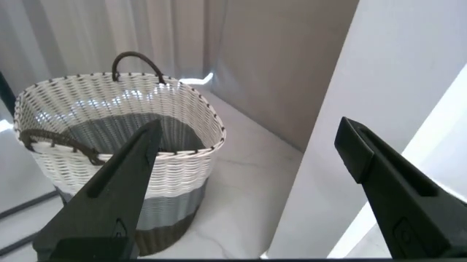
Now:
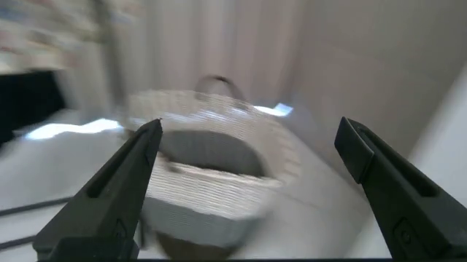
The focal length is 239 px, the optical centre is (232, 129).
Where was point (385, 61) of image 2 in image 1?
[292, 19]
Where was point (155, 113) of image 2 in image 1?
[65, 105]
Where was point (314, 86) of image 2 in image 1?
[234, 51]
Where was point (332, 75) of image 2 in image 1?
[248, 38]
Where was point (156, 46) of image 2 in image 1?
[45, 23]
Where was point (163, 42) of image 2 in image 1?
[54, 18]
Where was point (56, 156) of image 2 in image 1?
out of view
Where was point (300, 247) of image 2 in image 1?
[246, 204]
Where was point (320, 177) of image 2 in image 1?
[253, 137]
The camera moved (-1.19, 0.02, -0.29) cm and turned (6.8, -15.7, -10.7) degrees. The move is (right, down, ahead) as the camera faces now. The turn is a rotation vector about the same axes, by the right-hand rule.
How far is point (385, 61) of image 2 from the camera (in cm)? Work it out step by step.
Match in image 1: (292, 19)
Lens distortion: small
Corrected for the turn = (292, 19) rotated by (-6.8, 15.7, 10.7) degrees = (383, 61)
Disparity in x = 383 - 385 = -2 px, too small to triangulate
Depth by eye ≈ 94.4 cm
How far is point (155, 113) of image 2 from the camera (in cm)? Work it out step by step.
Match in image 1: (65, 105)
Lens distortion: small
Corrected for the turn = (65, 105) rotated by (-6.8, 15.7, 10.7) degrees = (153, 114)
Disparity in x = 153 - 155 = -2 px, too small to triangulate
Depth by eye ≈ 76.9 cm
